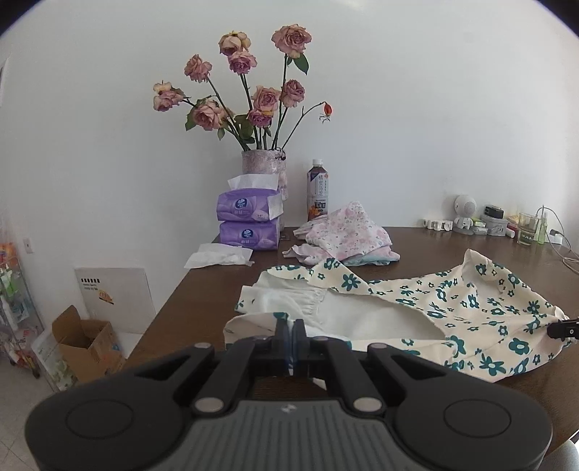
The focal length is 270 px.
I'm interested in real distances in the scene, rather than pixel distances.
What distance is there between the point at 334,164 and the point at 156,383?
2.684 feet

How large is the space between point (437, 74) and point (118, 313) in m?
1.587

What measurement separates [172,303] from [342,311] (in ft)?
0.913

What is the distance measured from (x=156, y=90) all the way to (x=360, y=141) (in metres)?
0.603

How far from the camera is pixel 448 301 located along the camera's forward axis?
0.370 m

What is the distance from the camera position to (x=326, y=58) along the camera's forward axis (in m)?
0.654

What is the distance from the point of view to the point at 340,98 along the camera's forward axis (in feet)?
2.319

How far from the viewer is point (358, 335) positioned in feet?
1.087

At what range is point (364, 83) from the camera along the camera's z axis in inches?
26.89

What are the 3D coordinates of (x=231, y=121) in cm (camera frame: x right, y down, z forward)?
(-15.4, -37.1, 63.2)

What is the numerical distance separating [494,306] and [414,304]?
5.89 inches

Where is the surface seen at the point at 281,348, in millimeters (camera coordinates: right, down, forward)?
(-3, 35, 107)

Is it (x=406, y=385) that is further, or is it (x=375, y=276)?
(x=375, y=276)

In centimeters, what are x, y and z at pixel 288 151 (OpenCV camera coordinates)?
(-0.3, -34.0, 77.6)

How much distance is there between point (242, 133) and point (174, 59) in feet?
1.387

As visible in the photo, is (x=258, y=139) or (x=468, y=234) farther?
(x=468, y=234)

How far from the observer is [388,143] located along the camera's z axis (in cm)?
75.7

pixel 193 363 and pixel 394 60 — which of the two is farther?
pixel 394 60

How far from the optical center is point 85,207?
0.843 metres

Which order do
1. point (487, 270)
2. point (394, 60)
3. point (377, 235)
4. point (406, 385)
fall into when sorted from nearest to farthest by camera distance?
point (406, 385) < point (487, 270) < point (377, 235) < point (394, 60)

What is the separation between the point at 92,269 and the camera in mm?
941

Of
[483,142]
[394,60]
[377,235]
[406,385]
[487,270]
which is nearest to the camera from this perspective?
[406,385]

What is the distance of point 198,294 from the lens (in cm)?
45.3
